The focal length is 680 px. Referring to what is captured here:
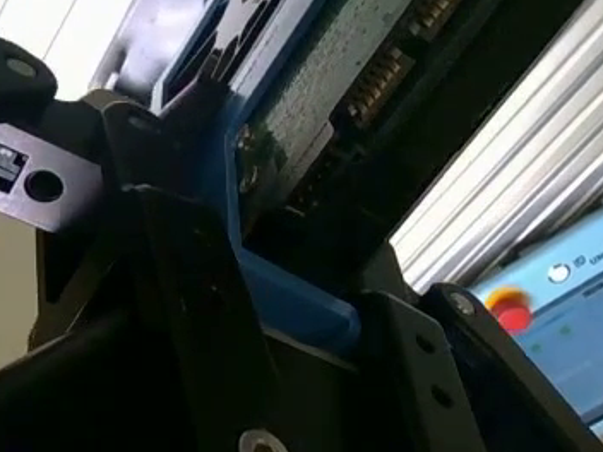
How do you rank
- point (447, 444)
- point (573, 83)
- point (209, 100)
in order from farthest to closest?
point (573, 83)
point (209, 100)
point (447, 444)

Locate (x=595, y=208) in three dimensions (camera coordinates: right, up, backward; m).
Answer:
(0.231, 0.016, -0.569)

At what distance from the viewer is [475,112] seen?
0.361ft

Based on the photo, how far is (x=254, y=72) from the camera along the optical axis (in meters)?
0.135

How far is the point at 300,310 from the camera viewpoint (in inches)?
4.31

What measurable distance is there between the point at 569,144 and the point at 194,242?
49.5 cm

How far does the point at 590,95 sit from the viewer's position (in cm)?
51.1

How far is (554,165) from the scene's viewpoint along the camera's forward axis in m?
0.544

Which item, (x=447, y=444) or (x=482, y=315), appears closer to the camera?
(x=447, y=444)

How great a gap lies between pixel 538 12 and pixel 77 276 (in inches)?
3.14

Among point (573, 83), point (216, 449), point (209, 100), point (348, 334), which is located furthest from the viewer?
point (573, 83)

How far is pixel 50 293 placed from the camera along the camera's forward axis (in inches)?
4.12

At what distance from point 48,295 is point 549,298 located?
0.525 m

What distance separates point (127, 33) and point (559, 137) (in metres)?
0.328

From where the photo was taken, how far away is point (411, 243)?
0.576m

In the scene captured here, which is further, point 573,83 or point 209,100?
point 573,83

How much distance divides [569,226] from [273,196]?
1.602ft

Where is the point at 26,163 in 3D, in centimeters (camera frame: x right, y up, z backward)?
(-4.4, 1.0, -10.3)

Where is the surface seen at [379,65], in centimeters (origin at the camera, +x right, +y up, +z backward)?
(1.2, 2.6, -10.9)

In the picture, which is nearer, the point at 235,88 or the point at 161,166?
the point at 161,166

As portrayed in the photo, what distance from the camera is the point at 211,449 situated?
2.58 inches

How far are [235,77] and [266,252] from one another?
46 millimetres

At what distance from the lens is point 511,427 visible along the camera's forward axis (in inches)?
4.32
